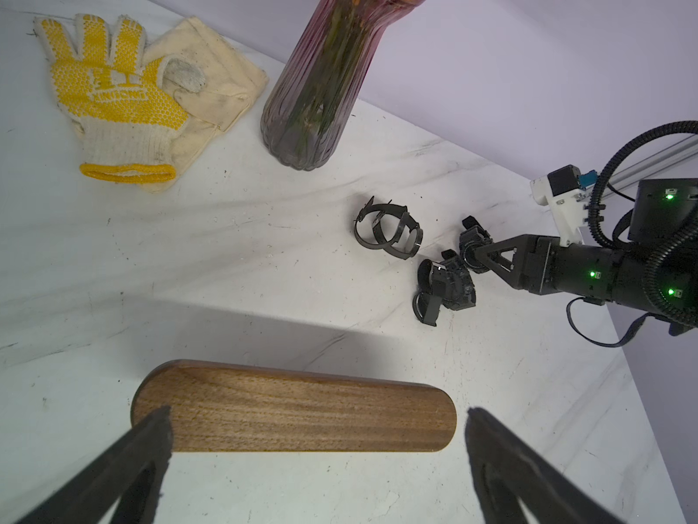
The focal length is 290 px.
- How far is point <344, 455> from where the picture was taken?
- Roughly 30 cm from the viewpoint.
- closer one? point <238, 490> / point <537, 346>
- That's point <238, 490>.
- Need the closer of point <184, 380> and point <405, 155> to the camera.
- Point <184, 380>, I think.
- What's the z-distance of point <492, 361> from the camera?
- 45 cm.
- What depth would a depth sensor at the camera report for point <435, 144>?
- Close to 58 cm.
